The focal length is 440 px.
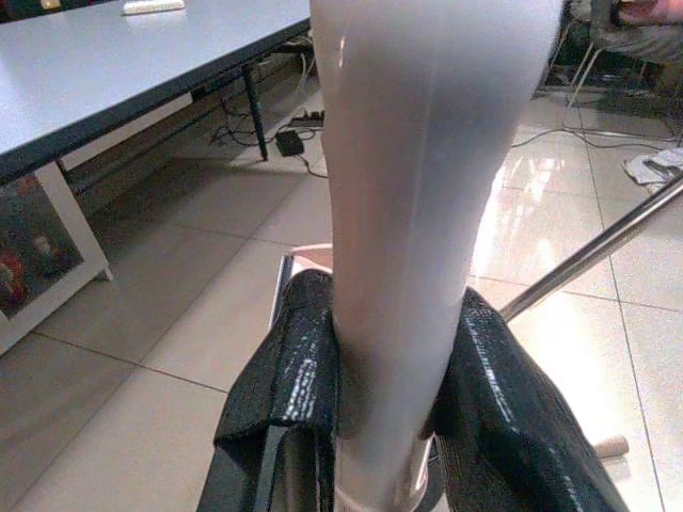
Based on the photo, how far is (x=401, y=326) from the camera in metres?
0.06

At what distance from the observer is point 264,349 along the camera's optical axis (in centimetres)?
6.9

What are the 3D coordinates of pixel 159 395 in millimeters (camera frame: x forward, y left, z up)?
(920, 391, -292)

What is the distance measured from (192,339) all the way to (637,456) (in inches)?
36.47

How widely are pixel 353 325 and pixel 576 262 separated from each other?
0.46 meters

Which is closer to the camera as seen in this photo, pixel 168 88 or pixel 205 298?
pixel 168 88

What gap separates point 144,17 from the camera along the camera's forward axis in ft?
2.70

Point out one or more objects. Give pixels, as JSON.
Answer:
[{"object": "broom handle", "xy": [428, 213]}]

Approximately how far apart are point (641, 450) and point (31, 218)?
1.36 m

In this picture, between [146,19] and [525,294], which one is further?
[146,19]

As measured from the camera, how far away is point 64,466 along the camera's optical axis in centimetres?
82.1

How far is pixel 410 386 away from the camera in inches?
2.67

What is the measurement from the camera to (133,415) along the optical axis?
0.89 m

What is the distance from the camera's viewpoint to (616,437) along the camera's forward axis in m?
0.76

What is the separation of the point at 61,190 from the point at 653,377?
138.9 centimetres

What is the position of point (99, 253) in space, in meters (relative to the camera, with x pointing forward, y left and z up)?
(1.194, 0.671, 0.010)

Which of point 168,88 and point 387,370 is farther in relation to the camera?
point 168,88

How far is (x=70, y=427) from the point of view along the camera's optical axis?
0.88m
